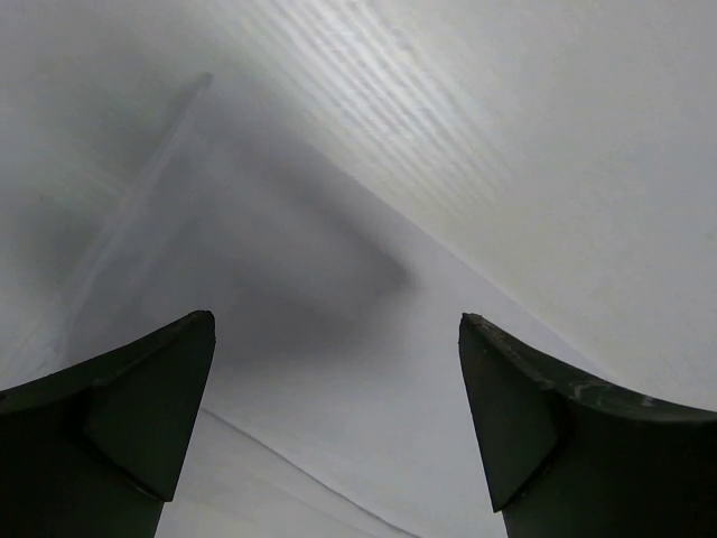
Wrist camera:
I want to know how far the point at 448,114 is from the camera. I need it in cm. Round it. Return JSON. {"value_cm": 17}
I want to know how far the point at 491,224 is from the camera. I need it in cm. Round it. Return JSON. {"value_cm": 19}
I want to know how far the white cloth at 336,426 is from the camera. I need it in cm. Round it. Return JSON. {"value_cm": 22}
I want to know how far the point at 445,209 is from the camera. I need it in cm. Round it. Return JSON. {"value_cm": 18}
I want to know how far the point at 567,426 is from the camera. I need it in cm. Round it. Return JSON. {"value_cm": 7}
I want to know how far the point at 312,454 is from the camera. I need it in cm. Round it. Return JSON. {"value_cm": 23}
